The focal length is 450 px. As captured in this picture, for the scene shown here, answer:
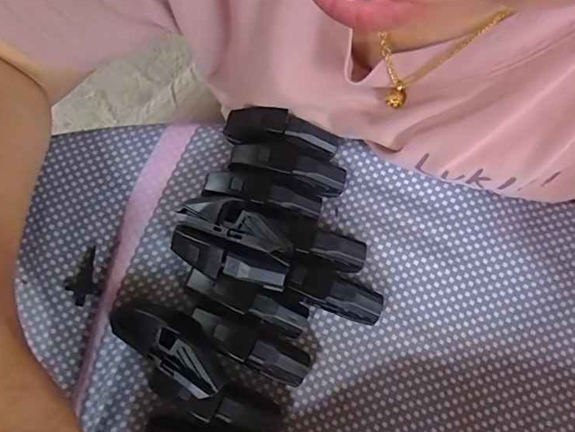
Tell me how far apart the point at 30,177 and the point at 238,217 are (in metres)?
0.13

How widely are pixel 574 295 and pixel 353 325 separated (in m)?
0.14

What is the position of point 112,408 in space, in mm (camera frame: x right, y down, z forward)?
(-97, 107, 251)

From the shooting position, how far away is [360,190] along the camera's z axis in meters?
0.29

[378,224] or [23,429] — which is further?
[378,224]

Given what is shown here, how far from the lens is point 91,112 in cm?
47.5

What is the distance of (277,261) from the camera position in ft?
0.81

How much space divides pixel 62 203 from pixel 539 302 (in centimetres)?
30.1

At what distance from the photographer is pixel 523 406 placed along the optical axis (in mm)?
250

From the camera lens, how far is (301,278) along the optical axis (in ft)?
0.82

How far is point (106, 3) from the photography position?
0.826 ft

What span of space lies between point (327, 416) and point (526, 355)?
122 millimetres

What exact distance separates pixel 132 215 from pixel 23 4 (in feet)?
0.42

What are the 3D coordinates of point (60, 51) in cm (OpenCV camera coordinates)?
(-13.3, -9.7, 27.1)

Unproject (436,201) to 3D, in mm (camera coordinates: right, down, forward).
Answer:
(95, -9, 283)

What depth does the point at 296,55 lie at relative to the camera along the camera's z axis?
0.808ft

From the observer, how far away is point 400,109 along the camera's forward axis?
0.822 ft

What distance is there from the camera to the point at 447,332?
26.1cm

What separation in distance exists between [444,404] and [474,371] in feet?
0.09

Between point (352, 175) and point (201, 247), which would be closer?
point (201, 247)

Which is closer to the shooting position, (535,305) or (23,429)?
(23,429)
